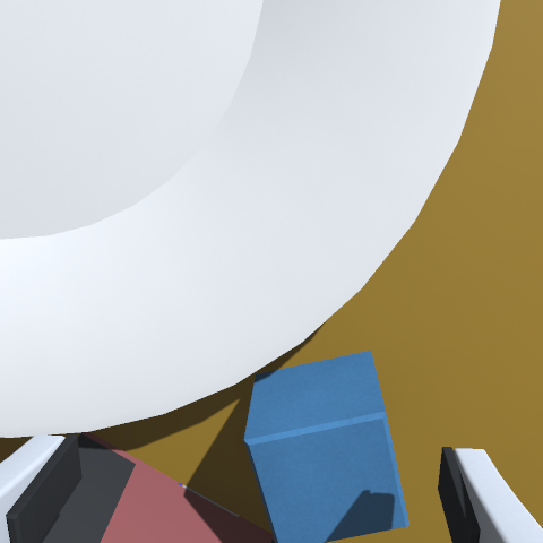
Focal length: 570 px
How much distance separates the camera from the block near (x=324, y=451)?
~12.3 centimeters.
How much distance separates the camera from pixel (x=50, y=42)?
~12.1 centimeters.
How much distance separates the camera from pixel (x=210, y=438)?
~15.7 centimeters.
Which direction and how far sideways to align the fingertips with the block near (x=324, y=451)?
Right by 1.2 centimeters.
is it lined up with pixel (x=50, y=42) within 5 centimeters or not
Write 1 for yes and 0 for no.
0
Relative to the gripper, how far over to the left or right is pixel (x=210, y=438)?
Left by 2.0 centimeters.
